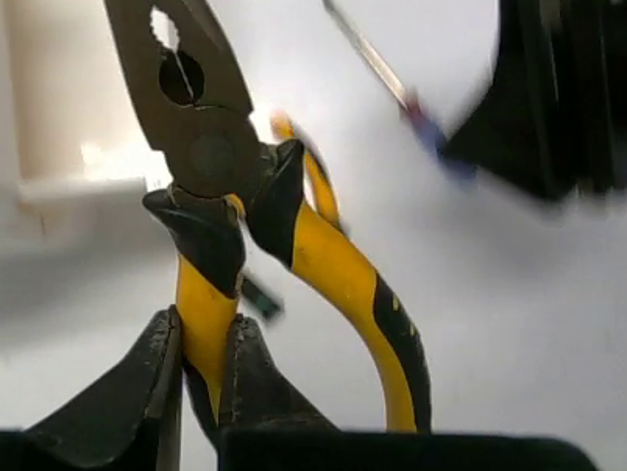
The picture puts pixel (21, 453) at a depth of 3.7 centimeters.
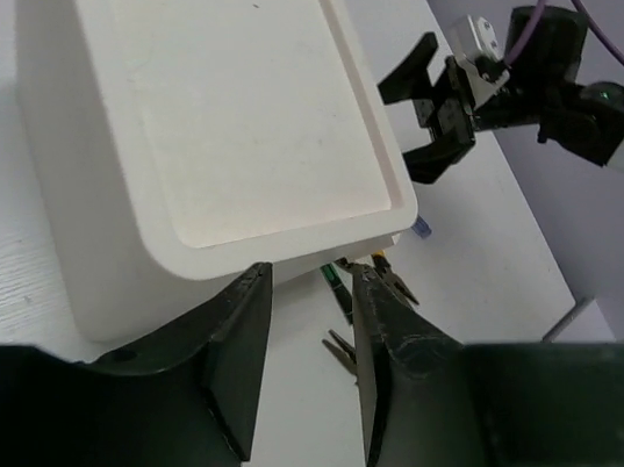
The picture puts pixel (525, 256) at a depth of 78.5 centimeters.
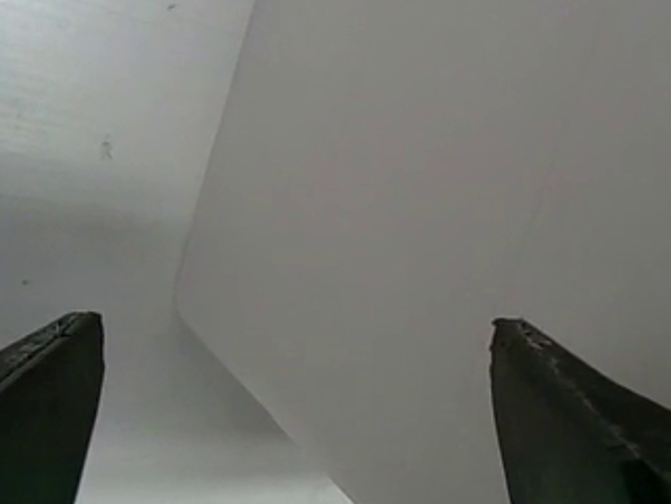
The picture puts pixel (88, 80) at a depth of 26.5 centimeters.
